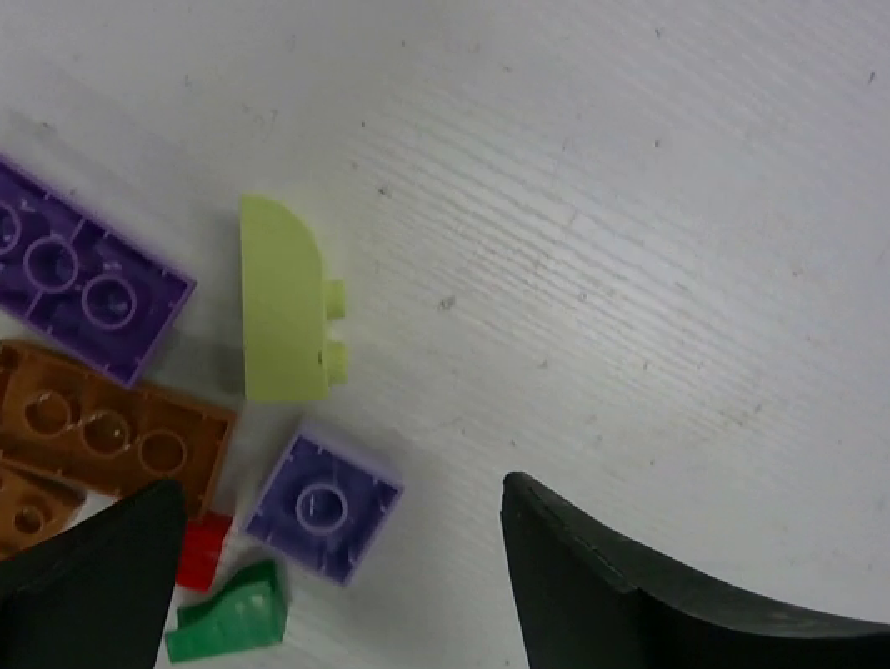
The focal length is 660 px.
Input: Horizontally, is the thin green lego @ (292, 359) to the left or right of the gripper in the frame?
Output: left
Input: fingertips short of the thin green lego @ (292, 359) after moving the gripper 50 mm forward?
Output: no
